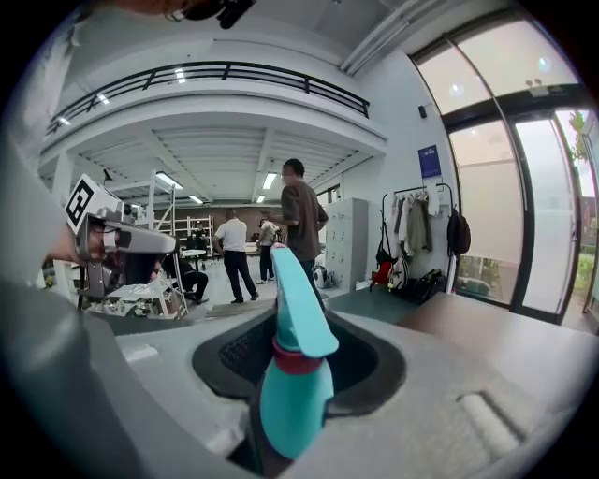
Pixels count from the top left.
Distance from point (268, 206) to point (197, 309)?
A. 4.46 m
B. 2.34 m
A
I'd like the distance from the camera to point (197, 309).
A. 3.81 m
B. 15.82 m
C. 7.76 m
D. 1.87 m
D
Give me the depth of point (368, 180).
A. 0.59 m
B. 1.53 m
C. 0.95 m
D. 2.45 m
D
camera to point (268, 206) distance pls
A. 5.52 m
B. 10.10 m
A
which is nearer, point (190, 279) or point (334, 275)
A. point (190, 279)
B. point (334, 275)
A
